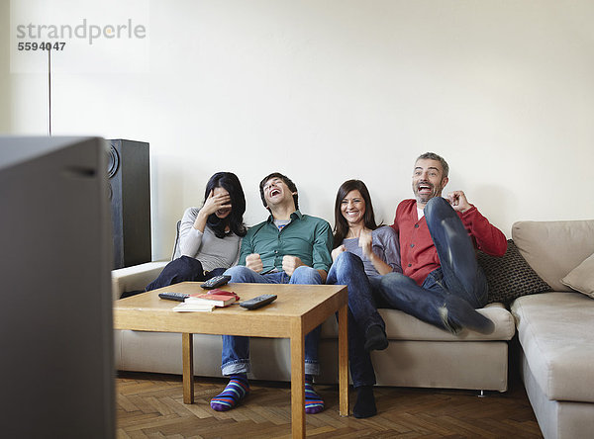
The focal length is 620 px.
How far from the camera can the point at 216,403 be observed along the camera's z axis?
2.48m

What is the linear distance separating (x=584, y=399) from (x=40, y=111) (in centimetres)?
365

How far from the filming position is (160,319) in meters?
2.10

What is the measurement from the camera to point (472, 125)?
11.6ft

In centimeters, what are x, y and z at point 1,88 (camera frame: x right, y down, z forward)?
(-200, -89, 423)

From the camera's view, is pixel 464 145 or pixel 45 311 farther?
pixel 464 145

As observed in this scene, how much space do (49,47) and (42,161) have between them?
4.15 meters

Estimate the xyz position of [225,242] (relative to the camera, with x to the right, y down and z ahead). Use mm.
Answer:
(-406, 132, 3537)

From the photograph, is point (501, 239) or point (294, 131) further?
point (294, 131)

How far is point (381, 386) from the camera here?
9.09 feet

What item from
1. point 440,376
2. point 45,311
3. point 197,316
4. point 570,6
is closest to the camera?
point 45,311

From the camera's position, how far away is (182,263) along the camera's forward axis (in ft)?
10.0

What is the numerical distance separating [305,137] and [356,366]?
168 cm

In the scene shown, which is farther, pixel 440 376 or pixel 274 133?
pixel 274 133

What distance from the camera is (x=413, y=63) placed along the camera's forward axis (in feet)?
11.8

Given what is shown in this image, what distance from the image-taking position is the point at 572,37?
3.41 m

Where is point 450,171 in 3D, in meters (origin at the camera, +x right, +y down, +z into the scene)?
(0.87, -0.27, 3.55)

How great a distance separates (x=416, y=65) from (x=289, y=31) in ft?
2.61

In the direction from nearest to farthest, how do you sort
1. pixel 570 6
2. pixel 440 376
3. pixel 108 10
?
1. pixel 440 376
2. pixel 570 6
3. pixel 108 10

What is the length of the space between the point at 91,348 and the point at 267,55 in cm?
362

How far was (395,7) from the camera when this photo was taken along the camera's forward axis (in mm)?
3621

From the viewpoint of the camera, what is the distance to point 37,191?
1.10ft

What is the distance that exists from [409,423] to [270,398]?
0.62 meters
